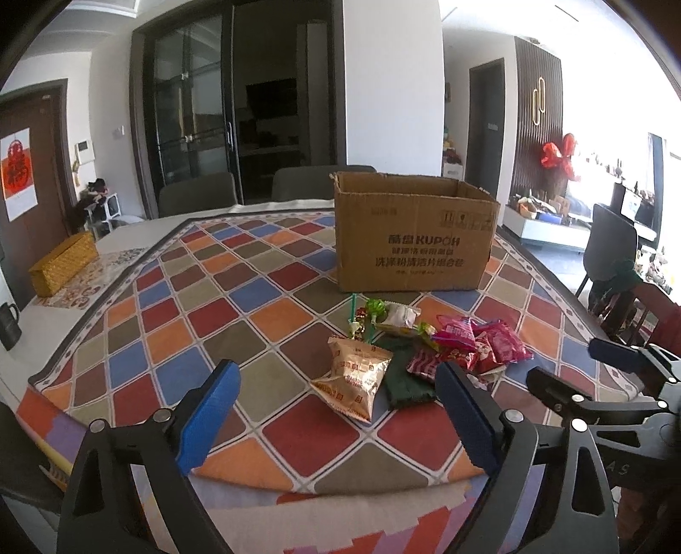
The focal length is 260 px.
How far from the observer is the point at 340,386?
0.22 m

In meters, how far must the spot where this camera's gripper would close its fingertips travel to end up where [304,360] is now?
0.17

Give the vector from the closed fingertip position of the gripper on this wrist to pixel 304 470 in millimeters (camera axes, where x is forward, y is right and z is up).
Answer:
(46, -27, -112)

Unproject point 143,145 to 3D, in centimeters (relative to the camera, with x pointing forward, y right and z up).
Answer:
(132.3, -144.8, 107.9)

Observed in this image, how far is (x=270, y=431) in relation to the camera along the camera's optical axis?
210 millimetres

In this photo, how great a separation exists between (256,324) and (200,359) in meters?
0.09

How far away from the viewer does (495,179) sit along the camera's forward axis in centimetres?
251.8

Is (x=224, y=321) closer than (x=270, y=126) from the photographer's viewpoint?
Yes

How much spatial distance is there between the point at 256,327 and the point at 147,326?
19.2cm

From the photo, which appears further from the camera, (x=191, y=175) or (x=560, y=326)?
(x=191, y=175)

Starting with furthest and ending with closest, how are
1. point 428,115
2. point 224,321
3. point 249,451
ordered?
point 428,115, point 224,321, point 249,451

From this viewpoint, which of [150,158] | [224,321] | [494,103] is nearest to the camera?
[224,321]

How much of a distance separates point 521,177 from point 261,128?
3287mm

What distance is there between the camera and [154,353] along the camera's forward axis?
284 mm

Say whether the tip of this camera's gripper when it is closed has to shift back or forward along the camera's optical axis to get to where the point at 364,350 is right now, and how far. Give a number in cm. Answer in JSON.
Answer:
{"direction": "forward", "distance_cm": 12.4}

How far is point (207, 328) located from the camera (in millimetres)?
329

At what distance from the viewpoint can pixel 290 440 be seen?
20.4cm

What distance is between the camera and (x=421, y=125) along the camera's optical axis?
128.7 cm

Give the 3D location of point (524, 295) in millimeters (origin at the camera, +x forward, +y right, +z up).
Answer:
(370, 324, -10)

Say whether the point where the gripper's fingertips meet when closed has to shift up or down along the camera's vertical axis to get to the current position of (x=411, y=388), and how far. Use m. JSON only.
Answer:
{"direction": "down", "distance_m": 0.061}

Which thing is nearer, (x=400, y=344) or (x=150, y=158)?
(x=400, y=344)

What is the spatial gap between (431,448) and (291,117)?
3766 millimetres

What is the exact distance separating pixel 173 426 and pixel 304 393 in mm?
198

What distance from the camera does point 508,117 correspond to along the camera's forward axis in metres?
1.82

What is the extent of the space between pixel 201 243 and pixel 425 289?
0.52 m

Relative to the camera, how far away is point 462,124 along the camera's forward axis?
287.3 centimetres

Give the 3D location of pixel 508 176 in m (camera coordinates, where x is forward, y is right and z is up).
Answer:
(2.101, 1.779, 1.178)
